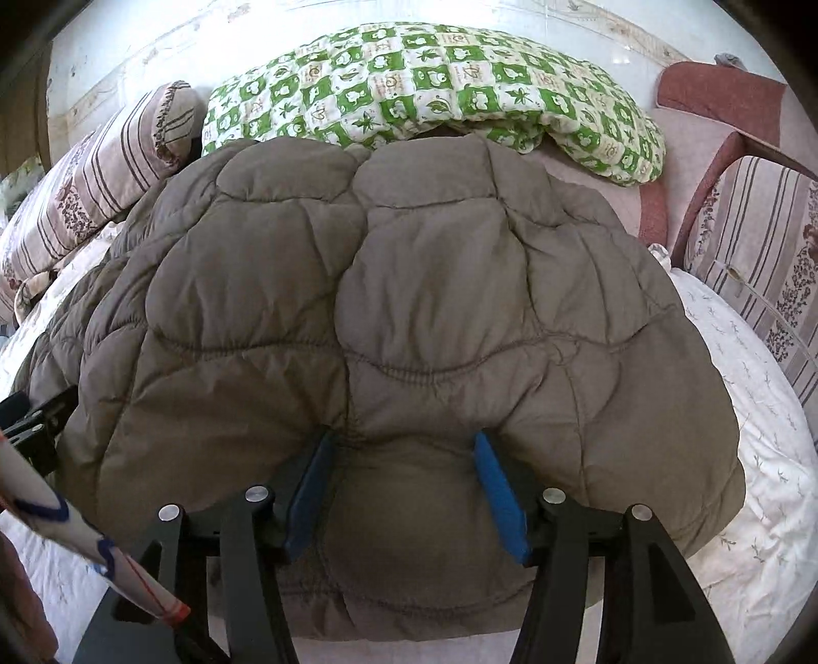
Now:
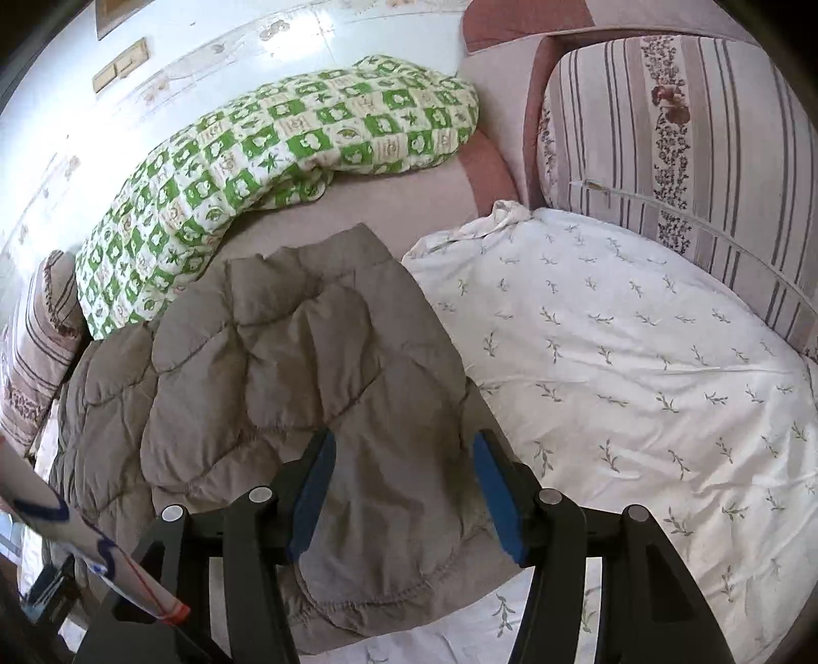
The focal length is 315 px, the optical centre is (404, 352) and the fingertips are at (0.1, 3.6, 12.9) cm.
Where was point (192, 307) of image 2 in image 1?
[439, 159]
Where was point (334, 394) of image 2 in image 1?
[623, 321]
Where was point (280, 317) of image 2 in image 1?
[544, 225]
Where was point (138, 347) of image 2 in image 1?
[334, 165]
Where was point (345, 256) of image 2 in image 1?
[597, 209]
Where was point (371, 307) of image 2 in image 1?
[633, 264]
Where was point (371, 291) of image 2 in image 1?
[629, 251]
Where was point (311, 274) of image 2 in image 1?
[562, 205]
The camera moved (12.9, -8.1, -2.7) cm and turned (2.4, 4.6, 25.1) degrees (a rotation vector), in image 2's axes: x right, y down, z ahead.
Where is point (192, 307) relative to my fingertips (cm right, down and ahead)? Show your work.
In image 1: (439, 159)
Lens distortion: too large to triangulate
Depth ≈ 21.6 cm
Right of the camera ≈ -17.5 cm
Down from the camera ≈ -3.7 cm
From the fingertips = (right, down, depth) - fingertips = (-17.5, -3.7, 21.6) - (0.1, 3.6, 12.9) = (-17.6, -7.3, 8.7) cm
Between the fingers? no
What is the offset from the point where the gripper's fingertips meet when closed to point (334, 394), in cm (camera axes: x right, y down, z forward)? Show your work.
In image 1: (623, 321)
Lens distortion: too large to triangulate
Depth ≈ 17.4 cm
Right of the camera = (x - centre x) * depth / focal length = (334 - 404) * 17.4 / 315 = -3.9 cm
Down from the camera = (y - centre y) * depth / focal length = (394 - 352) * 17.4 / 315 = 2.3 cm
From the fingertips = (right, down, depth) - fingertips = (-3.9, 2.3, 17.4) - (0.1, 3.6, 12.9) = (-4.0, -1.3, 4.5) cm
Between the fingers? no
